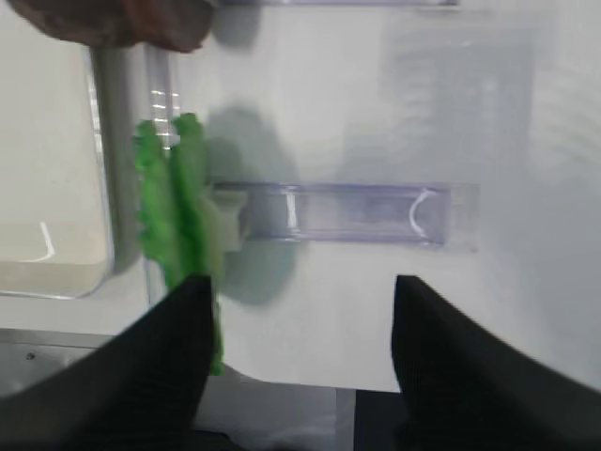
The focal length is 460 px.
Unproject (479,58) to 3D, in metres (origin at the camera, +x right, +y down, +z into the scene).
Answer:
(0.089, -0.077, 0.233)

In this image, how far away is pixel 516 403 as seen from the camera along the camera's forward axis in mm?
63

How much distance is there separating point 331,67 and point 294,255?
108 mm

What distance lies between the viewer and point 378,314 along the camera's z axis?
27.8 centimetres

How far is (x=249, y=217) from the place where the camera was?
10.48 inches

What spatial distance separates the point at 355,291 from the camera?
27.6 cm

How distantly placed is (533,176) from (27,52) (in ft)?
0.928

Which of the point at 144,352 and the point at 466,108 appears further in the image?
the point at 466,108

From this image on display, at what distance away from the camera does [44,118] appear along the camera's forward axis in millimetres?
263

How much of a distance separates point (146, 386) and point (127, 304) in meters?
0.236

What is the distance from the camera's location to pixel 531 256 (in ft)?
0.849

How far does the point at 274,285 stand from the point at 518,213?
145 mm

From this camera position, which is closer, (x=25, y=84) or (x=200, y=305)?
(x=200, y=305)

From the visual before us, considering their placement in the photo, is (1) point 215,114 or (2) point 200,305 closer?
(2) point 200,305

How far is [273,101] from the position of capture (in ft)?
0.817

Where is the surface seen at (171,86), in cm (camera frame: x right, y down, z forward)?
(-7.2, -6.8, 25.2)

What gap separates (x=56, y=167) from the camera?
0.887ft

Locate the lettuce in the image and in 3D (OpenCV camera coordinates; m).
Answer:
(177, 225), at (-0.050, 0.006, 0.183)
